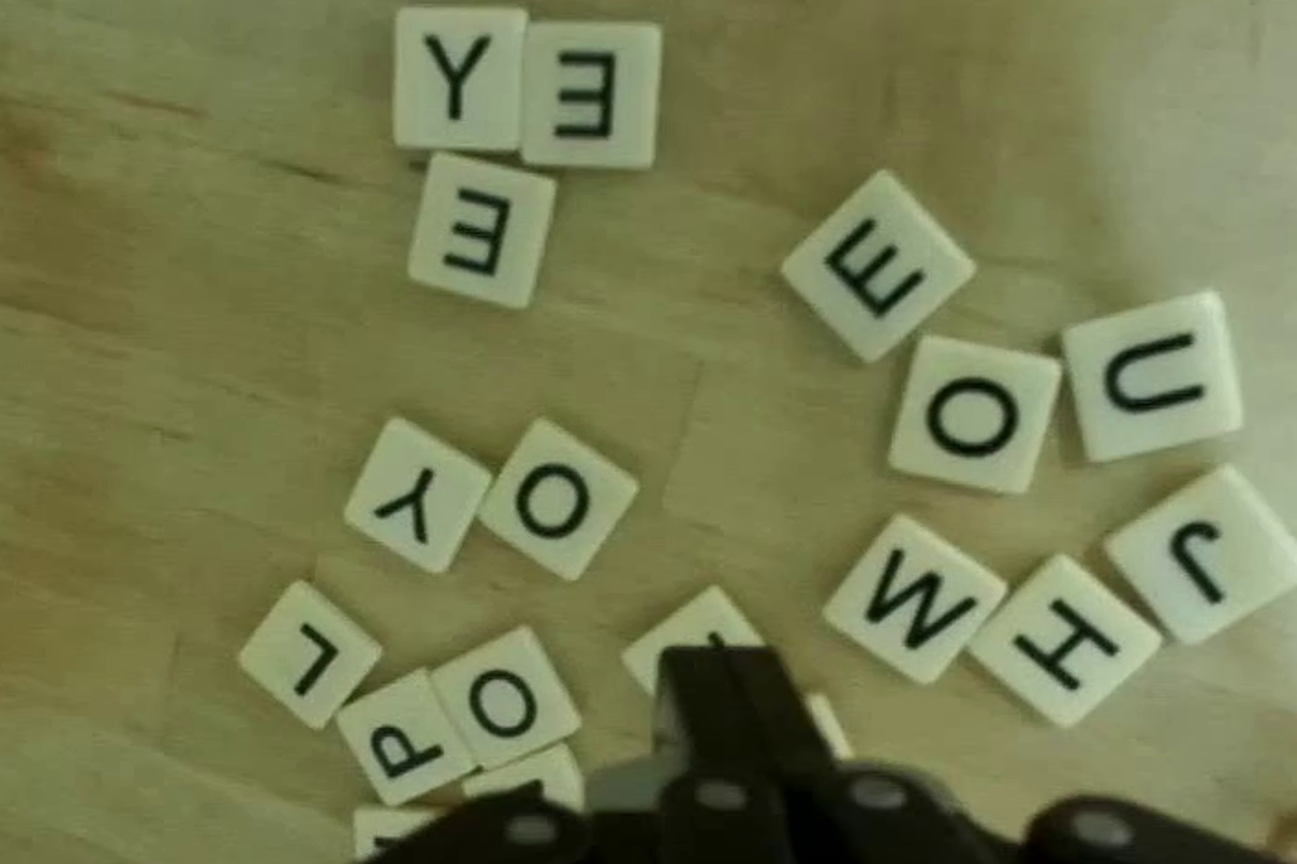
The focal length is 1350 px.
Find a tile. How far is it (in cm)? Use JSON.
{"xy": [1207, 555], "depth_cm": 18.0}
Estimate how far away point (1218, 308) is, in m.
0.173
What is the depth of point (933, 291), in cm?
18.1
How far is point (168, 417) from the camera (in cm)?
22.3
